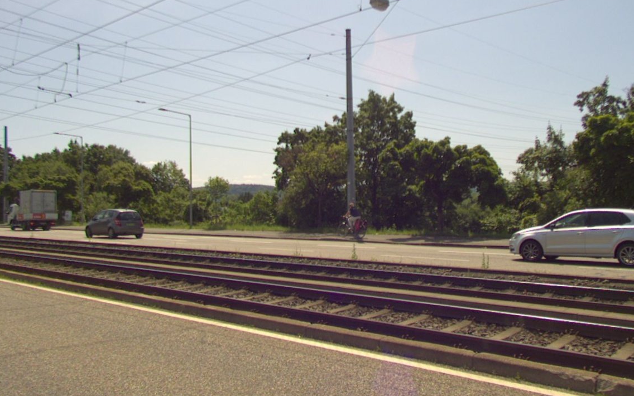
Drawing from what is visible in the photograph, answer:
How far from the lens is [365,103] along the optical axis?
3652cm

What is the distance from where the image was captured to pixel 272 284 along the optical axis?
10.9 m

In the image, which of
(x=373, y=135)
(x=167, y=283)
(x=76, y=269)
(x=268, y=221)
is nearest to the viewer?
(x=167, y=283)

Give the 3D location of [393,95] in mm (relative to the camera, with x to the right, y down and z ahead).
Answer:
(5290, -6824, 38208)

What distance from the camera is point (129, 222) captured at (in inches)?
1128

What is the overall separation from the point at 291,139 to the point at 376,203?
7602 mm

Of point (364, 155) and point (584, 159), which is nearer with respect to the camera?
point (584, 159)

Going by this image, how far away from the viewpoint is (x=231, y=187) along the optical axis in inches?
1613

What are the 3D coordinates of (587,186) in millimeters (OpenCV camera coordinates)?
(11670, -476, 23824)

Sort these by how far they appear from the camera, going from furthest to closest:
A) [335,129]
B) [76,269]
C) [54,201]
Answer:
[54,201]
[335,129]
[76,269]

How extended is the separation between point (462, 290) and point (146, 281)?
686 cm

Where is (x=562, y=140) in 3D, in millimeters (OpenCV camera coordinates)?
(11717, -2650, 26288)

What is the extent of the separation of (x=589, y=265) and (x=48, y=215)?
139ft

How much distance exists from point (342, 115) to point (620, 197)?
63.8ft

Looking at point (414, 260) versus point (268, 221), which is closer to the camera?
point (414, 260)

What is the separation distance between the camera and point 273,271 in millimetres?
12361

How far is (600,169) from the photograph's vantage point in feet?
76.7

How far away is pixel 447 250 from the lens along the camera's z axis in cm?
2056

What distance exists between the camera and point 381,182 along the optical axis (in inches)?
1529

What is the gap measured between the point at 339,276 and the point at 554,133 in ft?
58.1

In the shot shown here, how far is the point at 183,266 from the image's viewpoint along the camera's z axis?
14572 mm

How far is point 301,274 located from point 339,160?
21.0 metres

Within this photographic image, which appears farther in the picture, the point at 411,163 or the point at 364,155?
the point at 364,155
